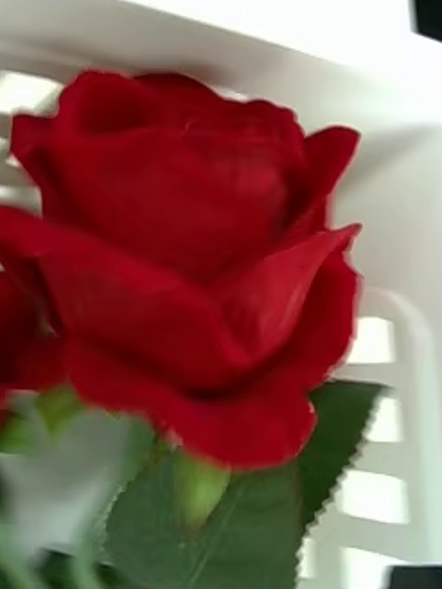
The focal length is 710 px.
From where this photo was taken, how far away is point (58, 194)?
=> Roughly 15.0 cm
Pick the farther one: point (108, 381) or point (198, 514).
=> Point (198, 514)
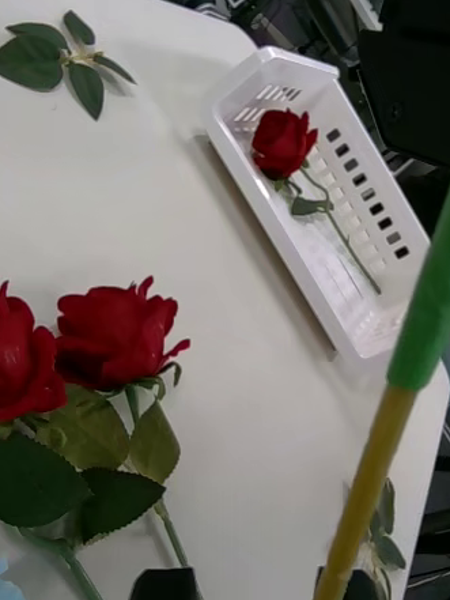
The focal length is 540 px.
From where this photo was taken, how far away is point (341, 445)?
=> Roughly 54.7 cm
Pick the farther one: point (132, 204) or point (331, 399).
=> Point (331, 399)
